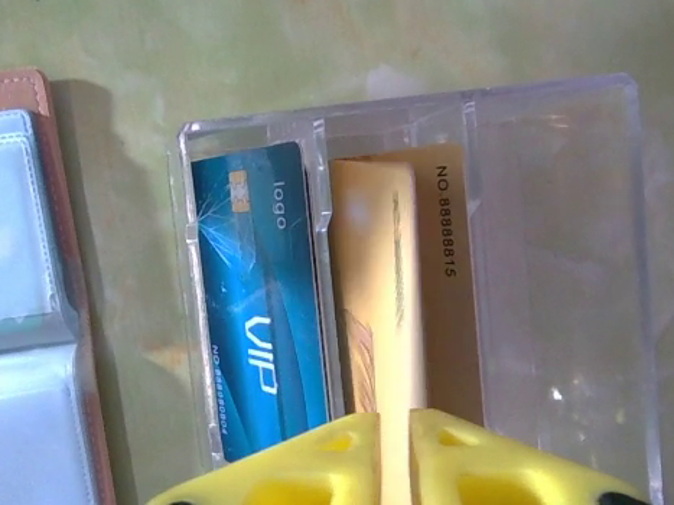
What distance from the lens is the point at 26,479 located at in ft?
0.592

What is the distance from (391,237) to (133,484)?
133 mm

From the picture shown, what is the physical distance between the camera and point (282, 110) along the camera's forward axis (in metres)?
0.175

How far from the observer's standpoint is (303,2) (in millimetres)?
171

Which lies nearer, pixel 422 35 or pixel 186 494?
pixel 186 494

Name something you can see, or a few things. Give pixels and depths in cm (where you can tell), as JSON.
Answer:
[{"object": "clear plastic box", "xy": [554, 274]}, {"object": "teal-blue credit card", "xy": [259, 296], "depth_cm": 14.9}, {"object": "tilted gold credit card", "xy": [381, 289], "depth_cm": 11.8}]

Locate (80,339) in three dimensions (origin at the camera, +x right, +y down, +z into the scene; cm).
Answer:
(-7.9, 2.7, 18.2)

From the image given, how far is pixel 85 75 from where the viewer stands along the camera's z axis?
177mm

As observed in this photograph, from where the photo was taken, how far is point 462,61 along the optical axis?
170mm

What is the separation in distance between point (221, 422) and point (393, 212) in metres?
0.097

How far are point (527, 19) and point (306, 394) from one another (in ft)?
0.426

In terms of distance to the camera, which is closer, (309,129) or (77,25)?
(309,129)

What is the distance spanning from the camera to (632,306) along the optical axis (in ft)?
0.578

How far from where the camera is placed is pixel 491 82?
0.171 meters

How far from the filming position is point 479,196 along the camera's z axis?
0.175 metres

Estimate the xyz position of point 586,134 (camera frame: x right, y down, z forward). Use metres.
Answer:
(0.080, -0.037, 0.171)

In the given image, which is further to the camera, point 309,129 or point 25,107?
point 25,107

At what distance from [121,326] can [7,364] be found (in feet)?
0.106
